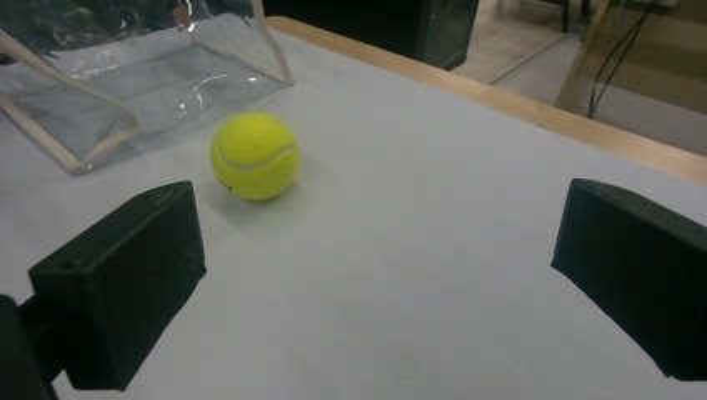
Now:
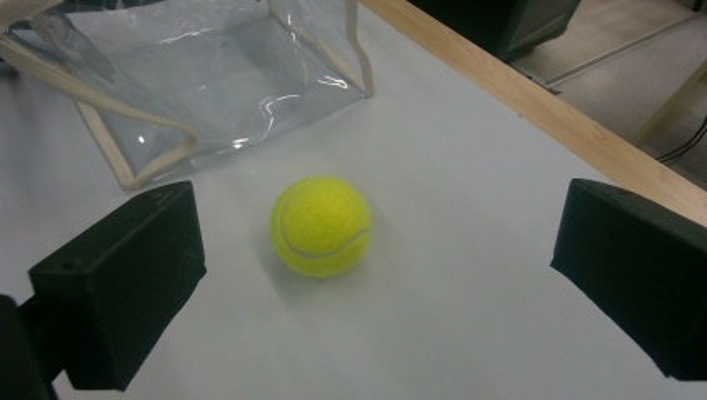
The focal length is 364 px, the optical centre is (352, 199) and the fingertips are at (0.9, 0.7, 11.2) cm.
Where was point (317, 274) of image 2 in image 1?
[257, 191]
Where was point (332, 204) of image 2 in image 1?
[259, 122]
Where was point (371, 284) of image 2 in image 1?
[309, 202]
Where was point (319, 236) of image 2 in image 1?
[252, 148]
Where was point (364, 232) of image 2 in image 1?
[291, 148]
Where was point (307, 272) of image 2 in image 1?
[248, 193]
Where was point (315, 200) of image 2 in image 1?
[245, 122]
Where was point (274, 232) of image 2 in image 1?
[214, 158]
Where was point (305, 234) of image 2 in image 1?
[240, 147]
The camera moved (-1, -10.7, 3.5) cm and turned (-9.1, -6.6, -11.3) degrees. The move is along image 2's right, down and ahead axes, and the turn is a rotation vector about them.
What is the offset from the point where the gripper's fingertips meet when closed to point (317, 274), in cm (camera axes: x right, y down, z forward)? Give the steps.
Match in image 1: (257, 191)
Lens distortion: small
Corrected for the turn = (257, 191) rotated by (9.1, 6.6, 11.3) degrees = (308, 119)
Disparity in y = 119 − 274 = -155 px
Pixels from centre = 119 − 199 = -80 px
Depth = (focal length × move down − pixels from centre × move ahead) / disparity = (364 × (-10.7) − (-80) × 3.5) / (-155) = (-3894.8 − (-280)) / (-155) = -3614.8 / (-155) = 23.3 cm
Right of the camera = (x − centre x) × depth / focal length = (317 − 352) × 23.3 / 364 = -2.2 cm
Down from the camera = (y − centre y) × depth / focal length = (274 − 199) × 23.3 / 364 = 4.8 cm
From the fingertips = (right, down, depth) − fingertips = (-2.2, 4.8, 23.3) − (0.9, 0.7, 11.2) = (-3.1, 4.1, 12.1) cm
Would the fingertips close on that exact spot? no
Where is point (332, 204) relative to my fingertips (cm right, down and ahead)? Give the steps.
Match in image 1: (259, 122)
Lens distortion: small
Corrected for the turn = (259, 122) rotated by (9.1, 6.6, 11.3) degrees = (322, 48)
Disparity in y = 48 − 204 = -156 px
Pixels from centre = 48 − 199 = -151 px
Depth = (focal length × move down − pixels from centre × move ahead) / disparity = (364 × (-10.7) − (-151) × 3.5) / (-156) = (-3894.8 − (-528.5)) / (-156) = -3366.3 / (-156) = 21.6 cm
Right of the camera = (x − centre x) × depth / focal length = (332 − 352) × 21.6 / 364 = -1.2 cm
Down from the camera = (y − centre y) × depth / focal length = (204 − 199) × 21.6 / 364 = 0.3 cm
From the fingertips = (right, down, depth) − fingertips = (-1.2, 0.3, 21.6) − (0.9, 0.7, 11.2) = (-2.1, -0.4, 10.4) cm
Would the fingertips close on that exact spot? no
